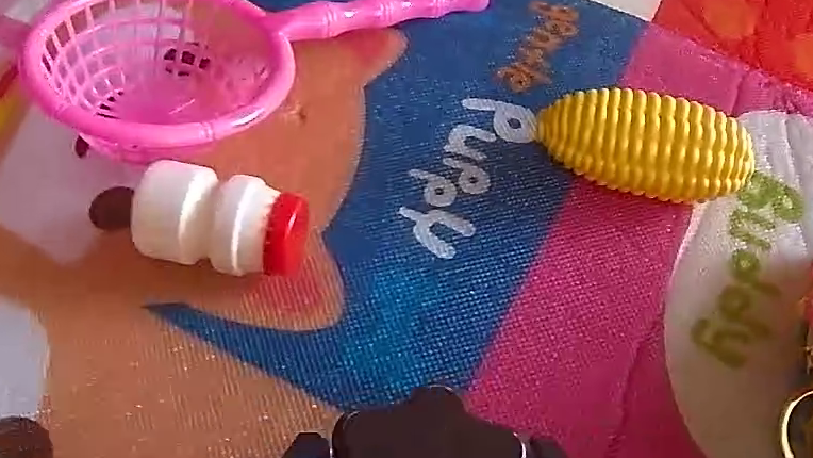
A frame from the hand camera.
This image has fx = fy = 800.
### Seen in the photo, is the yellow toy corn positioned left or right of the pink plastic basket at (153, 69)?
Right

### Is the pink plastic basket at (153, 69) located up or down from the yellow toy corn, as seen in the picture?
Up

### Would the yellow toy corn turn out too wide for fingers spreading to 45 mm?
No

